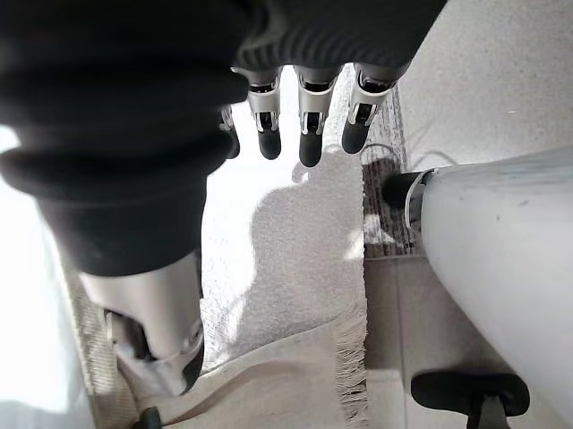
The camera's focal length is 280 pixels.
> Depth order question: does the surface at (x=220, y=242) come after the surface at (x=264, y=62) going away from the camera?
yes
> Guess how far the surface at (x=288, y=220) is from the lens. Measure in cm. No need to be exact. Leave out the unit.
35
> Checking: how far is the surface at (x=264, y=62) from the surface at (x=220, y=242) (cm)? No need to be exact. Leave out the unit.
26
> Say which is nearer to the lens: the surface at (x=512, y=34) or the surface at (x=357, y=183).
surface at (x=357, y=183)
> The surface at (x=403, y=306) or the surface at (x=289, y=34): which one is farther away from the camera?
surface at (x=403, y=306)
> What's the length of the vector from the surface at (x=357, y=183) to the surface at (x=288, y=220) (cm)? No need to be exact. Leave out the unit.
12
> What is the distance between the surface at (x=289, y=34) and the surface at (x=403, y=306), measured point to point (cm)? No need to be exact. Leave out the unit.
61
